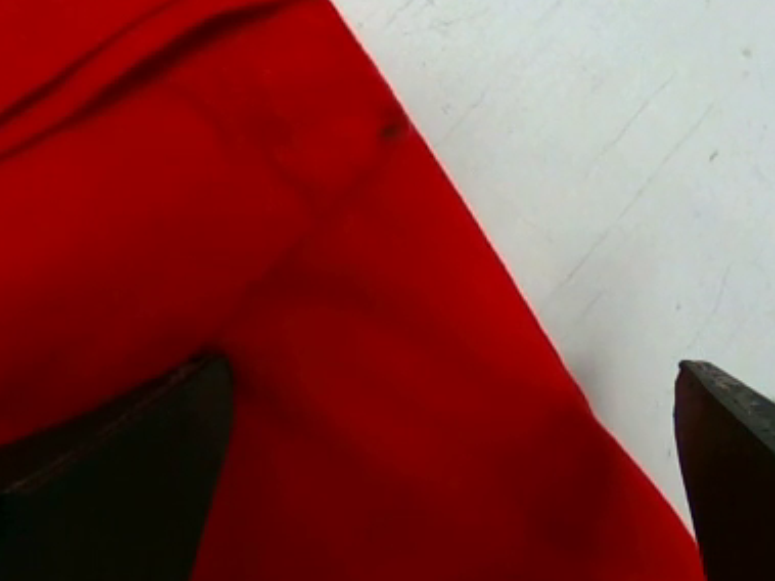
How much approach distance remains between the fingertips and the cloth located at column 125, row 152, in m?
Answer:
The cloth located at column 125, row 152 is 0.025 meters ahead.
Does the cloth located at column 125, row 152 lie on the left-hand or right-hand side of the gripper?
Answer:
For the cloth located at column 125, row 152, it's left.
